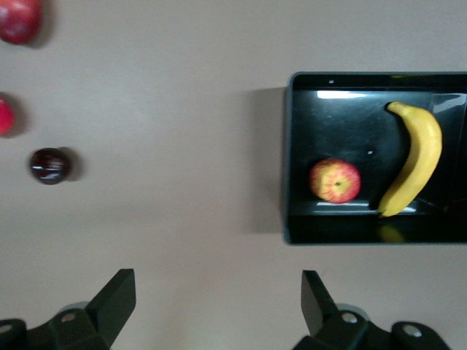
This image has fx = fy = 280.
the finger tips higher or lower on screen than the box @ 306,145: lower
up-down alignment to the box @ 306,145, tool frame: up by 9.0 cm
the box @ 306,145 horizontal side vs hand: right
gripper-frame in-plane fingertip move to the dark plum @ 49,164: left by 28.5 cm and up by 5.9 cm
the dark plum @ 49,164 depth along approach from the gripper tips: 28.4 cm
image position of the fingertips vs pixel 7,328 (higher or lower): higher
